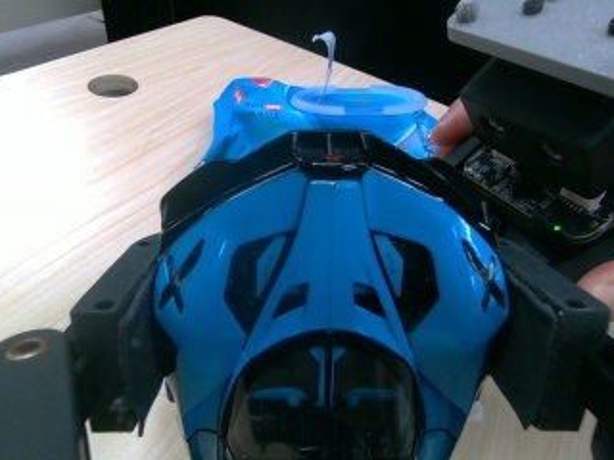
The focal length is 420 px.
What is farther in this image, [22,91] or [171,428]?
[22,91]

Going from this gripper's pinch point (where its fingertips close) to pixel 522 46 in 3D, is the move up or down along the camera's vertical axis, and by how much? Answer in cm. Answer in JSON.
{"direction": "up", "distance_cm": 5.1}

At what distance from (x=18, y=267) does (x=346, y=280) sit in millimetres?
256

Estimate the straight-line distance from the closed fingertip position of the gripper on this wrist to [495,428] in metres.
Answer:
0.185

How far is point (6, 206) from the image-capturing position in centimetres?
27.7

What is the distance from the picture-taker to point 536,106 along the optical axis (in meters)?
0.113

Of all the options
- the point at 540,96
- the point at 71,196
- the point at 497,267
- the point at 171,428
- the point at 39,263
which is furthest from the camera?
the point at 71,196

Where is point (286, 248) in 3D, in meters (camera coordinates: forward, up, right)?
(0.069, -0.003, -0.003)

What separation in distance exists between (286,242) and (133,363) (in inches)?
1.33

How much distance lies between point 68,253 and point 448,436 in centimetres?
25.7

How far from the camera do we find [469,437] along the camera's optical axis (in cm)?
22.5

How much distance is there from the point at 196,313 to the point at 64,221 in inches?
10.08

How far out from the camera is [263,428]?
7.2 cm

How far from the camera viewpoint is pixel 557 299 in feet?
0.230

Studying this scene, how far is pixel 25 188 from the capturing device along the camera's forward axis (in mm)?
292

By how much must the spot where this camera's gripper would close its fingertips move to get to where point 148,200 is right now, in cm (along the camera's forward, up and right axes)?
(19.2, 3.0, -12.1)

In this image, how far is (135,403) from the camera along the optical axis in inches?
2.79

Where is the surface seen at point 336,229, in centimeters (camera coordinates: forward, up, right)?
(6.9, 0.0, 0.5)

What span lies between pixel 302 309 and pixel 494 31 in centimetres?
8.8

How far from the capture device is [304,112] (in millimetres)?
289

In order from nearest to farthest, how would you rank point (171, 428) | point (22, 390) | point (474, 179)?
point (22, 390) → point (474, 179) → point (171, 428)

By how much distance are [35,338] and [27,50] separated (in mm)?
1833

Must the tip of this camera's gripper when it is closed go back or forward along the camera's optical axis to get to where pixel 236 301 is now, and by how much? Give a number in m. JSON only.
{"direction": "back", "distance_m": 0.044}

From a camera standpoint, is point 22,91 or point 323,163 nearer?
point 323,163

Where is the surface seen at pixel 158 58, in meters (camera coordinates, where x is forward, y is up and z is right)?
(0.471, 0.199, -0.173)

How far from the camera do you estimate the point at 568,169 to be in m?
0.117

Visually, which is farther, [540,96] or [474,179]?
[474,179]
